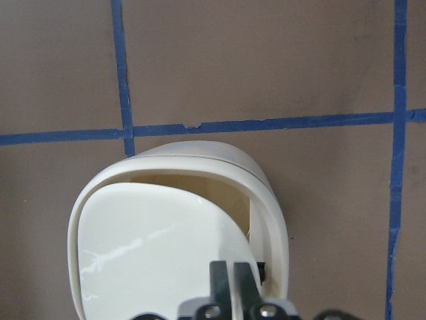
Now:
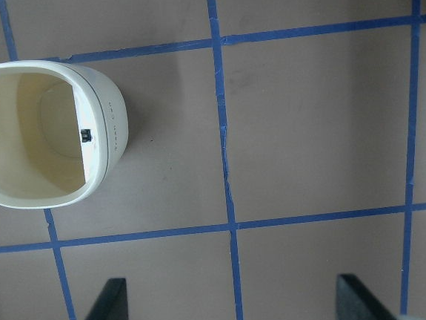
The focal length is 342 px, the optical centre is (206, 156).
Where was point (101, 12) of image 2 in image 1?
[246, 71]
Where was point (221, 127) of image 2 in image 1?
[392, 229]
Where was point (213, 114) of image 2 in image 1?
[382, 212]
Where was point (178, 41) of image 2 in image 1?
[346, 113]
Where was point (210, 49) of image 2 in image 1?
[390, 126]
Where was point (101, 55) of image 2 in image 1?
[239, 125]
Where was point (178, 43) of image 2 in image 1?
[346, 115]
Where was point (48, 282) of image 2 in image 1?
out of view
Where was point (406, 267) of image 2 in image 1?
out of view
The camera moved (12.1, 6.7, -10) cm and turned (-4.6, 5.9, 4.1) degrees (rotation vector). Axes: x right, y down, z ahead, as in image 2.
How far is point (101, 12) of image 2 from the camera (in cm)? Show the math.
In image 1: (246, 71)
Lens distortion: small
Without the rotation = (246, 71) rotated by (4.6, -5.9, -4.1) degrees = (204, 40)
Disparity in x = 204 - 101 = 103 px
Pixels from centre = 204 - 206 = -2 px
Depth = (focal length * move right - pixels from centre * move ahead) / disparity = (342 * 12.1 - (-2) * (-10)) / 103 = (4138.2 - 20) / 103 = 4118.2 / 103 = 40.0 cm
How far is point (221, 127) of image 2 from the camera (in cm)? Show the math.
In image 1: (392, 229)
Lens distortion: small
Without the rotation = (392, 229) rotated by (4.6, -5.9, -4.1) degrees = (350, 187)
Disparity in x = 350 - 221 = 129 px
Pixels from centre = 350 - 206 = 144 px
Depth = (focal length * move right - pixels from centre * move ahead) / disparity = (342 * 12.1 - 144 * (-10)) / 129 = (4138.2 - (-1440)) / 129 = 5578.2 / 129 = 43.2 cm
